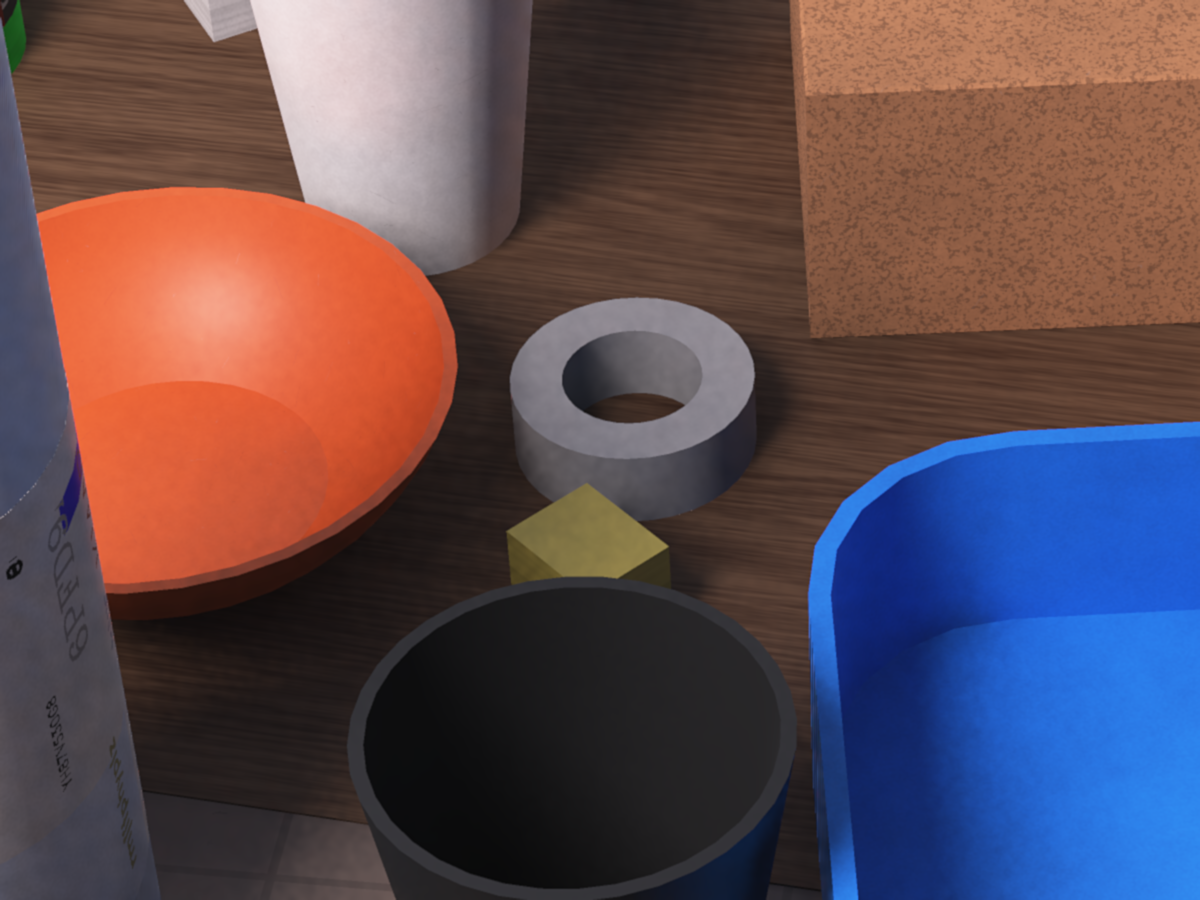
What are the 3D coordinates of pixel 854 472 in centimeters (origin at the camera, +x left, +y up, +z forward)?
(-5.8, -0.5, 93.3)

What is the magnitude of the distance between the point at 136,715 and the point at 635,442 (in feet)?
0.414

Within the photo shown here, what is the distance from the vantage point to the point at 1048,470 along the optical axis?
2.829ft

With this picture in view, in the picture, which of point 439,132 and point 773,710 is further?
point 439,132

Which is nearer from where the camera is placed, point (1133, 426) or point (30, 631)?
point (30, 631)

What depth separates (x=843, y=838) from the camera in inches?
30.63

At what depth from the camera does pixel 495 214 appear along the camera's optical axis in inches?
39.01

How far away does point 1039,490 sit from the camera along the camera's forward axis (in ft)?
2.841

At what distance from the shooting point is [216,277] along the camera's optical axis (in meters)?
0.965

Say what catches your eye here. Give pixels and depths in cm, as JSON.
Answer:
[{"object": "bowl", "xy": [238, 386], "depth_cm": 96.0}]

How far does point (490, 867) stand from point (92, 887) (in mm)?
87

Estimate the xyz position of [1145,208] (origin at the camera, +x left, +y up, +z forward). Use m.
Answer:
(-0.125, 0.055, 0.942)

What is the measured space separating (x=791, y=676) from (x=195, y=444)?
155 millimetres

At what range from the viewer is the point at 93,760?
2.499 ft

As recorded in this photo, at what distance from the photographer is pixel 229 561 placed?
0.916 m

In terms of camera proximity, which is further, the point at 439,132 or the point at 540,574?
the point at 439,132

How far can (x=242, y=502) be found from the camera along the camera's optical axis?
0.930 m

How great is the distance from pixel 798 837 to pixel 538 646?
0.085m
